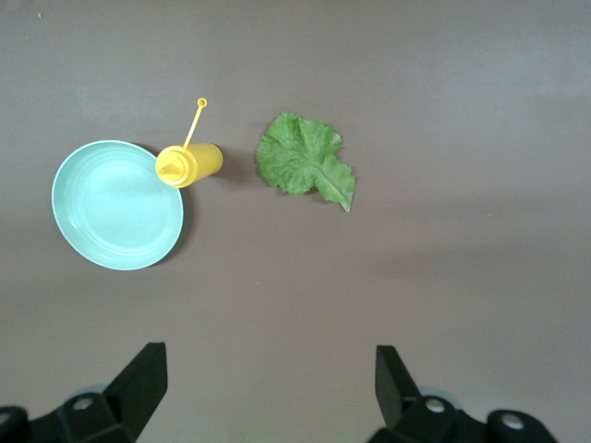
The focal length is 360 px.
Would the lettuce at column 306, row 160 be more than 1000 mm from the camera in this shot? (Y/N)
N

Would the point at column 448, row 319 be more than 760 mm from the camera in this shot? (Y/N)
N

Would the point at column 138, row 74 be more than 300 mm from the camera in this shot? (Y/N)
Y

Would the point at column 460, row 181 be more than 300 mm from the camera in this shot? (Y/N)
Y

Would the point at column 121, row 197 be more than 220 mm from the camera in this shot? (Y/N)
Y

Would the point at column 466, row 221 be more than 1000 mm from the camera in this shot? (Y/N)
N

